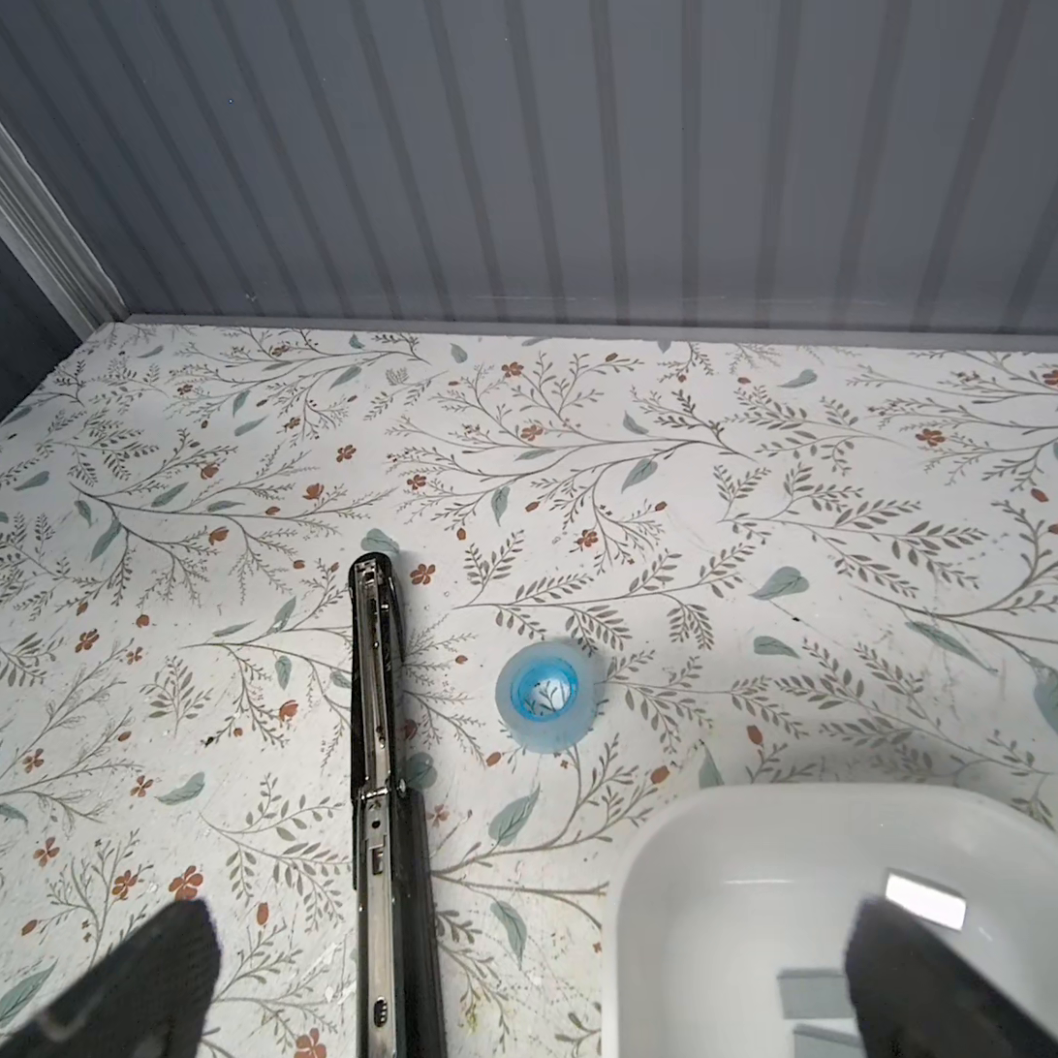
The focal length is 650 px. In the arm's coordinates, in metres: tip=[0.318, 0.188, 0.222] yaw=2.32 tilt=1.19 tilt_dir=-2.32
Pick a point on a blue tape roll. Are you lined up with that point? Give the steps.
Blue tape roll: pixel (551, 682)
Spot straight below the gripper: (611, 1056)
Gap right in the picture ≈ -0.023 m
Gap up in the picture ≈ 0.161 m
Picture right, in the arm's axes = (cos(yaw), sin(yaw)) = (cos(2.32), sin(2.32)) = (-0.681, 0.732)
Picture up, in the arm's axes = (-sin(yaw), cos(yaw)) = (-0.732, -0.681)
Move = gap right × picture right + gap up × picture up = -0.023 × (-0.681, 0.732) + 0.161 × (-0.732, -0.681) = (-0.102, -0.126) m
Goal = tip + move = (0.318, 0.188) + (-0.102, -0.126) = (0.216, 0.062) m
Length of the move = √((-0.102)² + (-0.126)²) = 0.162 m
Lined up (within 0.02 m)? 0.162 ≥ 0.02, so no
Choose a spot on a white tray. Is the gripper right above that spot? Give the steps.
White tray: pixel (745, 880)
Spot straight below the gripper: (611, 1056)
Gap right in the picture ≈ 0.057 m
Gap up in the picture ≈ 0.060 m
Picture right, in the arm's axes = (cos(yaw), sin(yaw)) = (cos(2.32), sin(2.32)) = (-0.681, 0.732)
Picture up, in the arm's axes = (-sin(yaw), cos(yaw)) = (-0.732, -0.681)
Move = gap right × picture right + gap up × picture up = 0.057 × (-0.681, 0.732) + 0.060 × (-0.732, -0.681) = (-0.083, 0.001) m
Goal = tip + move = (0.318, 0.188) + (-0.083, 0.001) = (0.235, 0.189) m
Length of the move = √((-0.083)² + 0.001²) = 0.083 m
Lined up (within 0.02 m)? 0.083 ≥ 0.02, so no
